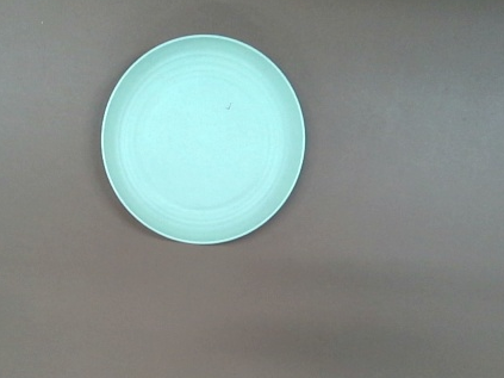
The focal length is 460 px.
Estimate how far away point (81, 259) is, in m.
0.56
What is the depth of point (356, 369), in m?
0.60
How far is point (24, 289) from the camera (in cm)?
56.7
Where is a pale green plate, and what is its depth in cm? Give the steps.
Position in the image: (203, 131)
Edge pixels: (203, 36), (203, 243)
Apparent span = 243 - 36 = 207 px
Physical span ~ 22.6 cm
Depth = focal length * physical span / apparent span = 460 * 22.6 / 207 = 50.2 cm
